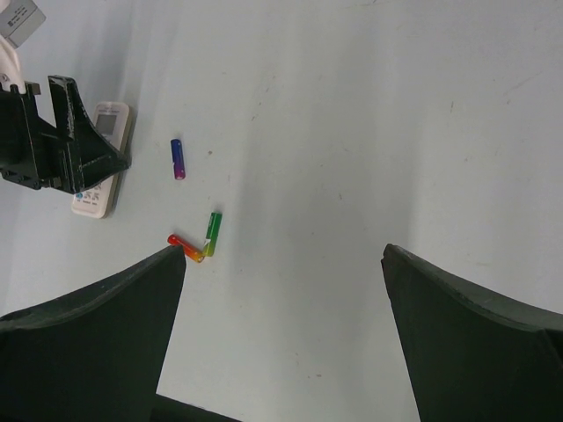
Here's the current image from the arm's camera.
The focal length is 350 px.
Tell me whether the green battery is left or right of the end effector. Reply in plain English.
For alignment with the green battery, the direction of travel is left.
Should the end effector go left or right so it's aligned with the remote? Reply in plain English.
Relative to my fingers, the remote is on my left.
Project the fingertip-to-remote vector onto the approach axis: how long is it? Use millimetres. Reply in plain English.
Looking down the gripper's axis, the fingertips are behind the remote by 163 mm.
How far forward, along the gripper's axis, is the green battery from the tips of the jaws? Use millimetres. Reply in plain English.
In the pointing direction, the distance still to close between the jaws and the green battery is 126 mm.
